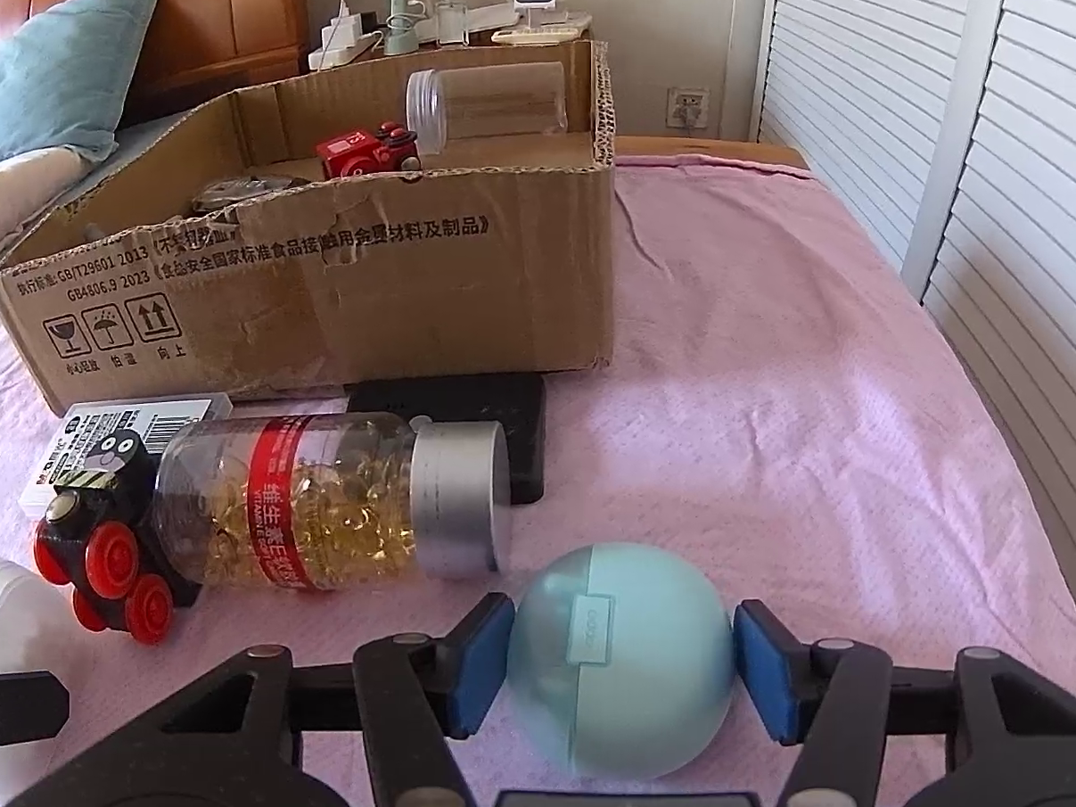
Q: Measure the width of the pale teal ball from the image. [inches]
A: 1.7 inches.
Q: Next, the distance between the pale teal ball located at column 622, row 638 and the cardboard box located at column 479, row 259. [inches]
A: 4.9 inches.
